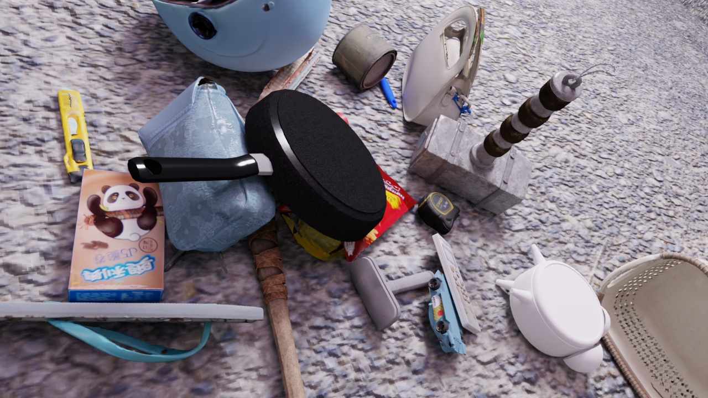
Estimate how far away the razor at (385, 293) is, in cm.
65.2
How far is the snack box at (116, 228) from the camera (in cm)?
54.9
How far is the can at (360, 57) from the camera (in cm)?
87.9
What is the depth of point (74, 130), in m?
0.608
